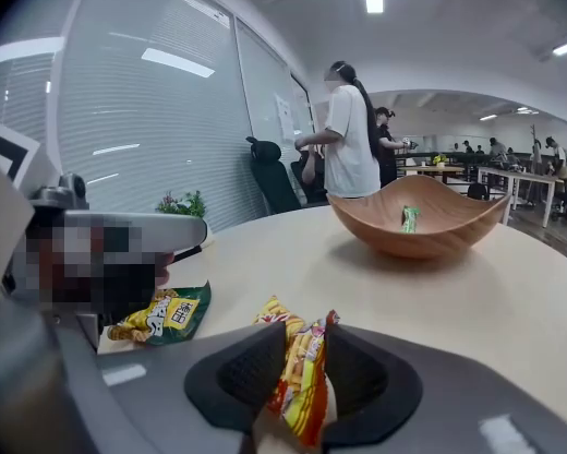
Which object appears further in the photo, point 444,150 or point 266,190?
point 444,150

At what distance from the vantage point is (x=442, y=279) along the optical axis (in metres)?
0.130

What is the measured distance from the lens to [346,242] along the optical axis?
28.4 cm

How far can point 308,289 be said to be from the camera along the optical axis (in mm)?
190

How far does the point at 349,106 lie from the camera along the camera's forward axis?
78.3cm

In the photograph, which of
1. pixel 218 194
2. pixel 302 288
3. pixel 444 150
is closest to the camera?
pixel 302 288

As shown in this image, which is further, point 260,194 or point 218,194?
point 260,194

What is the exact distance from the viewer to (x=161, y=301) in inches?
8.11

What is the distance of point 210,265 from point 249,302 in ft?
0.596

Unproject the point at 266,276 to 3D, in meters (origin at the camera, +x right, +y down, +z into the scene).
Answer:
(-0.027, 0.075, 0.244)

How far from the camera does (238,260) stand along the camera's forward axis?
33.0 centimetres

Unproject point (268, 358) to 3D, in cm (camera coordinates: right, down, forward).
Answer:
(-1.1, 7.4, 7.8)

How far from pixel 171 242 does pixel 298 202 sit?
1224 millimetres

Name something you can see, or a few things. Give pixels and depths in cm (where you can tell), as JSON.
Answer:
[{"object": "bowl", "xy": [435, 236], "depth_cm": 10.9}, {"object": "snack packet", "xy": [298, 389]}]

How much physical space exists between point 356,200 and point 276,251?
18.3 centimetres

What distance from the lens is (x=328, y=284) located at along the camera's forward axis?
0.189 meters

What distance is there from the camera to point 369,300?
14.5 centimetres

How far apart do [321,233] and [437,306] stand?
269 mm
